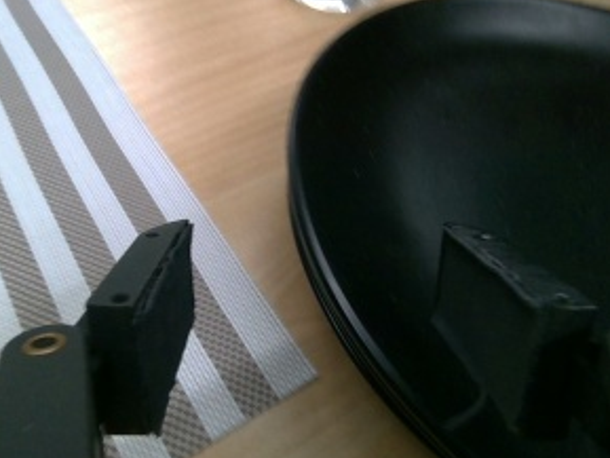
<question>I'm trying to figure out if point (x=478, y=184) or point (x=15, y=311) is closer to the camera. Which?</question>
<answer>point (x=15, y=311)</answer>
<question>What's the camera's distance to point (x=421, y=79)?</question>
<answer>approx. 186 millimeters</answer>
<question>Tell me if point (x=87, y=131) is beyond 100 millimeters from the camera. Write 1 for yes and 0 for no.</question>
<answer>1</answer>
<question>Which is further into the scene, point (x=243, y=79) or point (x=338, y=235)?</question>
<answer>point (x=243, y=79)</answer>
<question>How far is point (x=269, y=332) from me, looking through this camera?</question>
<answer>approx. 148 millimeters</answer>
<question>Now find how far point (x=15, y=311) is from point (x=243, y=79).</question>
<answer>approx. 141 millimeters</answer>
